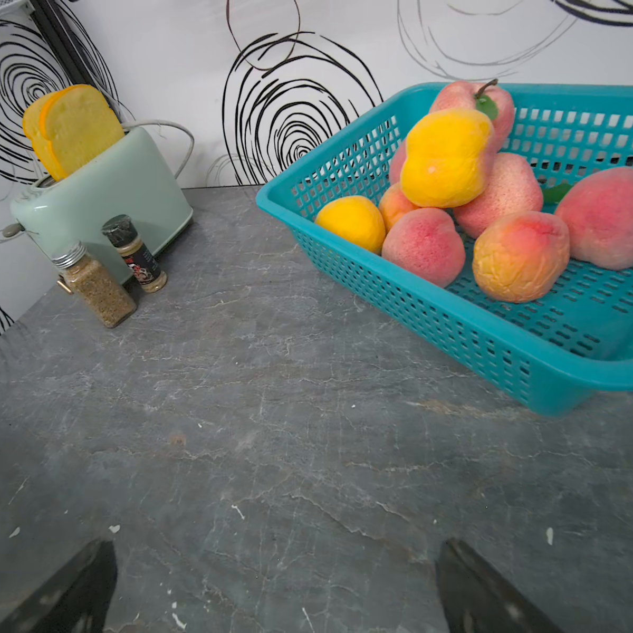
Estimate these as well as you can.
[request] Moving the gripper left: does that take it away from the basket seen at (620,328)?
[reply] yes
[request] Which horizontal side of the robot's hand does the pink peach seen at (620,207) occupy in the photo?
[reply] right
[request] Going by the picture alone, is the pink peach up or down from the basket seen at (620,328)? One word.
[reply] up
